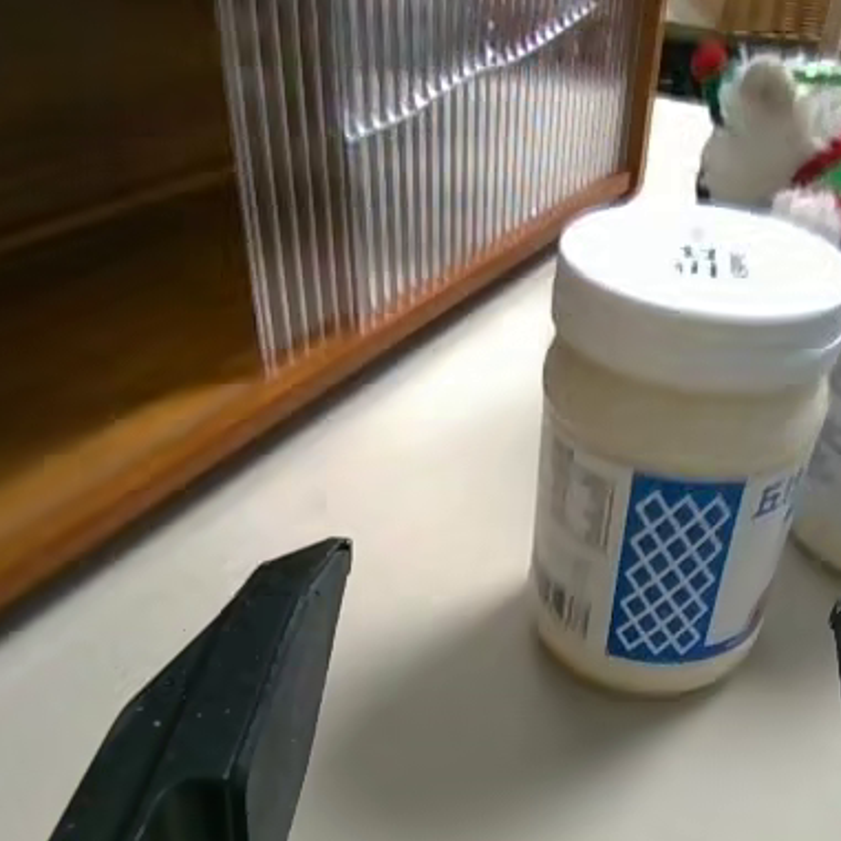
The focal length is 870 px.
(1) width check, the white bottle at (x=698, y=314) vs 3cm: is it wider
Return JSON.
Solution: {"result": true}
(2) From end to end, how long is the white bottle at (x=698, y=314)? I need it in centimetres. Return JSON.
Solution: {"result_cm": 11.2}
